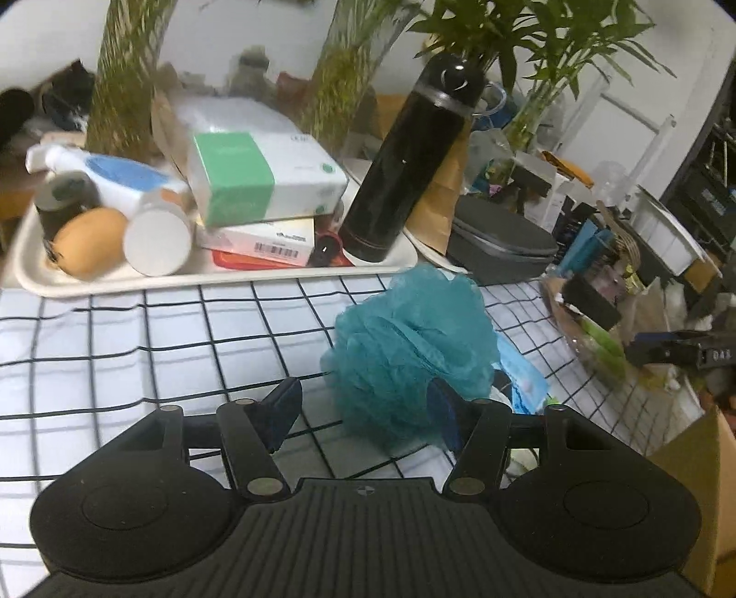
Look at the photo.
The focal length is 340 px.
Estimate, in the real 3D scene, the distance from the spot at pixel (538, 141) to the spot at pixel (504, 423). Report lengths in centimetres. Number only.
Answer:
136.9
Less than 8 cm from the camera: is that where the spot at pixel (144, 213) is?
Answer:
No.
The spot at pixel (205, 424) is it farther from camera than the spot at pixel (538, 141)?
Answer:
No.
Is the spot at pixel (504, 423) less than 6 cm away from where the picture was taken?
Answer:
No.
